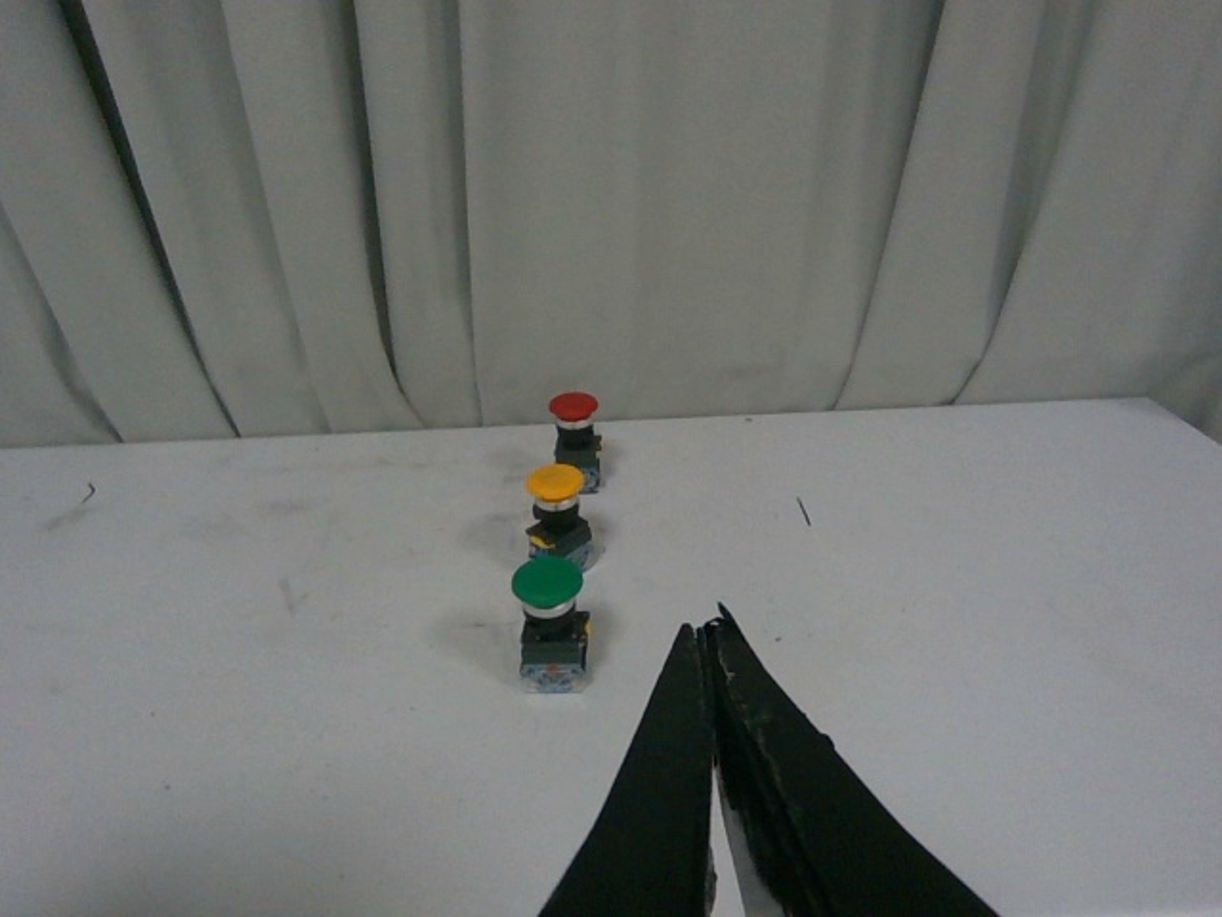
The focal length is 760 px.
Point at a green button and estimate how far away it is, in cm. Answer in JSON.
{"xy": [545, 581], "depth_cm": 40.2}
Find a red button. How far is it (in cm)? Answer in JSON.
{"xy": [575, 405], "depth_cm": 58.4}
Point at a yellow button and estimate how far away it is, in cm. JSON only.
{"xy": [554, 482], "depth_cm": 48.9}
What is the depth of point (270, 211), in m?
0.57
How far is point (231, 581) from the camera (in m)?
0.53
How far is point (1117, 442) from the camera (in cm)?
66.4
